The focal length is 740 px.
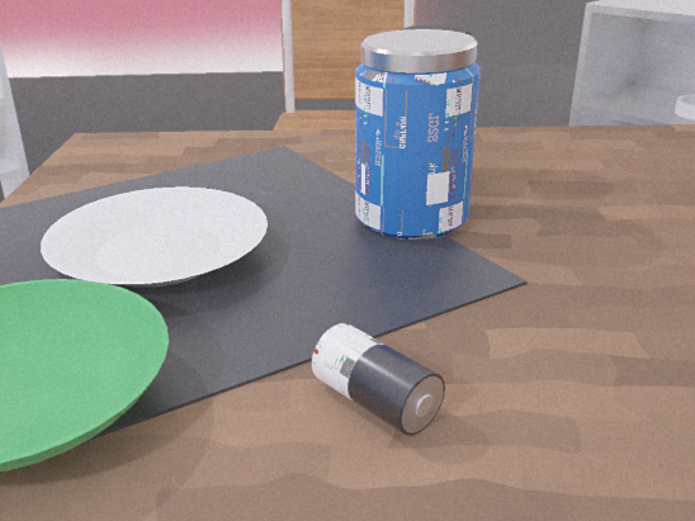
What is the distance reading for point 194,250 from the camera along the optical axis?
525 mm

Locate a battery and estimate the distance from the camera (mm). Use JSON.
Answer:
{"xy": [378, 378], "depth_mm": 356}

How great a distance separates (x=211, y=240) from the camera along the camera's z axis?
539mm

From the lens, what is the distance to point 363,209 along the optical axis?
55.3 cm

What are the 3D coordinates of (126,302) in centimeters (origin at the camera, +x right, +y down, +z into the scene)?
(-12.7, 2.4, 41.4)

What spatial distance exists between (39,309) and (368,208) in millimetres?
242

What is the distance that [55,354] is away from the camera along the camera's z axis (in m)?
0.409

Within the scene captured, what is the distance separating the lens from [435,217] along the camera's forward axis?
1.756 feet

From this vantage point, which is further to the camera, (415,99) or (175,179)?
(175,179)

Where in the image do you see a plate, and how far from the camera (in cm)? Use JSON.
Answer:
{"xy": [154, 236], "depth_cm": 54.5}

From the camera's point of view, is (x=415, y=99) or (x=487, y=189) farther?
(x=487, y=189)

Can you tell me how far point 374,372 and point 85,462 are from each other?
144mm

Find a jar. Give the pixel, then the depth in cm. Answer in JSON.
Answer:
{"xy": [415, 132], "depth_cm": 50.4}

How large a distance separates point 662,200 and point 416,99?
0.242 m

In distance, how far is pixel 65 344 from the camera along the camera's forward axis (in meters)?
0.414

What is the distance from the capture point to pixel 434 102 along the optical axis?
0.495m

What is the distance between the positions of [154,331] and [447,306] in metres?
0.181

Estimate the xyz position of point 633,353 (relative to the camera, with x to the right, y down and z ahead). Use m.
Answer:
(0.157, 0.051, 0.426)

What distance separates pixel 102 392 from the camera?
379 mm
